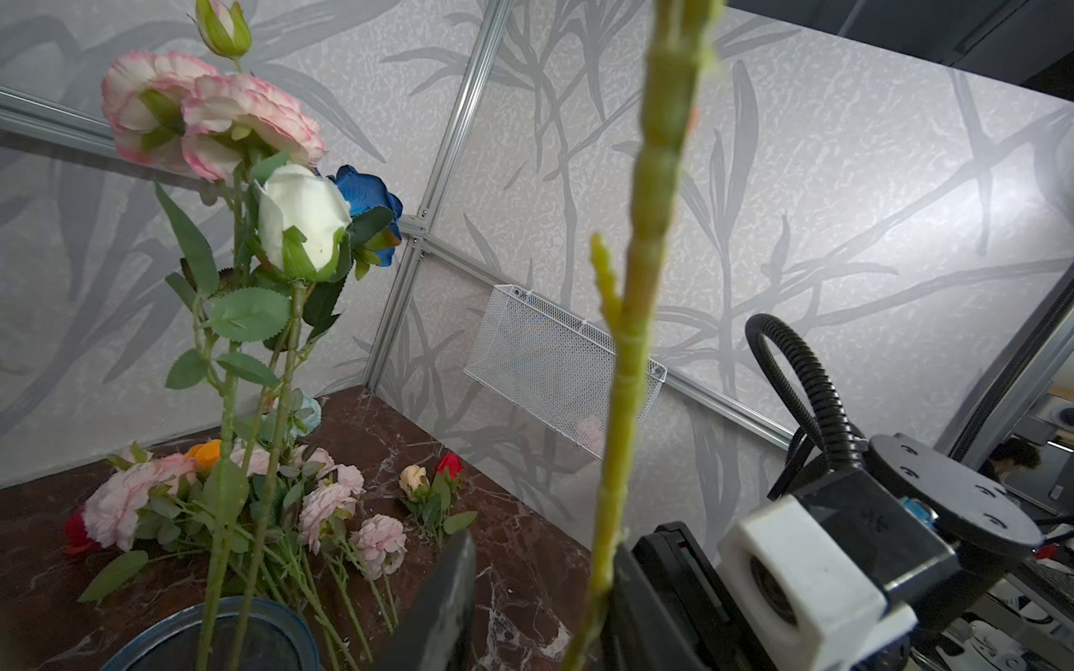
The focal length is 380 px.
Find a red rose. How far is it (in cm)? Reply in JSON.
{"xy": [449, 464], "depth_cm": 72.0}
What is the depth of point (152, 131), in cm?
24.7
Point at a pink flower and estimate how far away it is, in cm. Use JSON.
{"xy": [147, 138], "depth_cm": 24.8}
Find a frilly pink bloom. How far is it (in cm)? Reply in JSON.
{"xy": [240, 99], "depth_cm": 21.1}
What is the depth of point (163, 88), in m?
0.235
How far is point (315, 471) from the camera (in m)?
0.568
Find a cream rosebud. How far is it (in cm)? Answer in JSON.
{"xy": [304, 213], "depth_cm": 20.8}
